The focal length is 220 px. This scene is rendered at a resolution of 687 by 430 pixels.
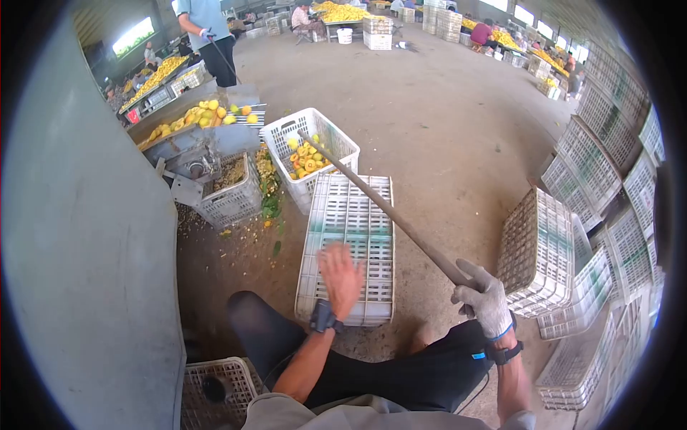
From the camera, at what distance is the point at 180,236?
1.105 metres

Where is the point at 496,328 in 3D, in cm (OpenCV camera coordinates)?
(26.8, 18.7, 25.9)

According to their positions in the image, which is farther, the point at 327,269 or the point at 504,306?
the point at 327,269

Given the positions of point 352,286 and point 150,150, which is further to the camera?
point 150,150

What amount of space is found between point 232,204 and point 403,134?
114.5 centimetres

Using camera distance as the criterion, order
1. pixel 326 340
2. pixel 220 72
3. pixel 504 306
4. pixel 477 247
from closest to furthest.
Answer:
pixel 504 306, pixel 326 340, pixel 477 247, pixel 220 72

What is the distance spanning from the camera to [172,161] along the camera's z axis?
0.722 m

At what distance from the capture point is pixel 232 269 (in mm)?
976

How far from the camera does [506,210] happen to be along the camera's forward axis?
3.108 ft

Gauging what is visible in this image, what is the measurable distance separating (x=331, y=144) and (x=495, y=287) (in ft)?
3.618

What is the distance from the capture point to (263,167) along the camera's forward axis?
1282mm

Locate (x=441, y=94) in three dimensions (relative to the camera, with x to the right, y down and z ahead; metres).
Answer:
(1.022, -1.188, 1.716)

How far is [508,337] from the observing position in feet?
0.814

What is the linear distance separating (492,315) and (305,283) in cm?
47.8

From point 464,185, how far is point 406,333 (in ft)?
2.717

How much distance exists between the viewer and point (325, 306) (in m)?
0.425

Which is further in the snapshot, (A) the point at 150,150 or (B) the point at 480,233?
(B) the point at 480,233

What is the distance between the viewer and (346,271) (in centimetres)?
49.3

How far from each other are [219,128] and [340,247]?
67.4 centimetres

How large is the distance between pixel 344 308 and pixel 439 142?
4.198ft

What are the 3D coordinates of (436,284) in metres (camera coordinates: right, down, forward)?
(0.439, 0.295, 0.859)

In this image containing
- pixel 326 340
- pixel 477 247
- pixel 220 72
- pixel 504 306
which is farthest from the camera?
pixel 220 72

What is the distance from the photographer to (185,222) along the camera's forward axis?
45.26 inches
